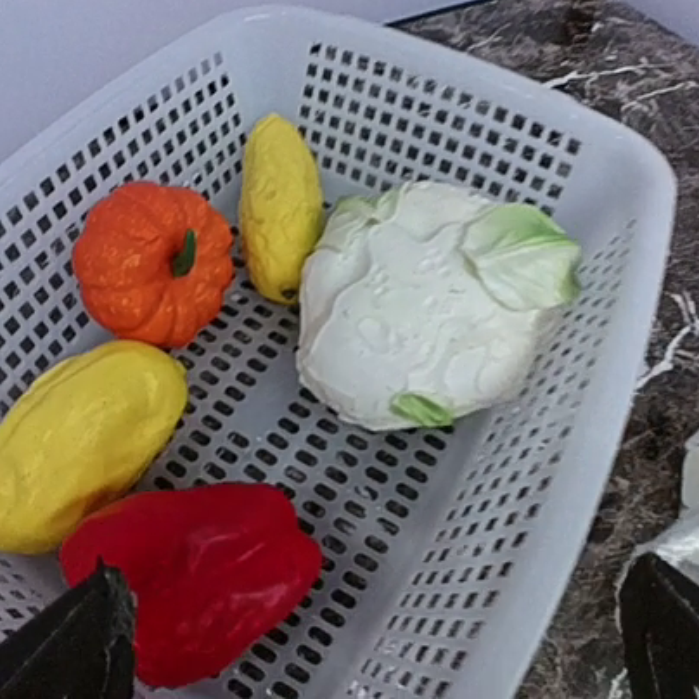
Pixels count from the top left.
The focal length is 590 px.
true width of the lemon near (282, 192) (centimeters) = 4.2
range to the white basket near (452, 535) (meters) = 0.219
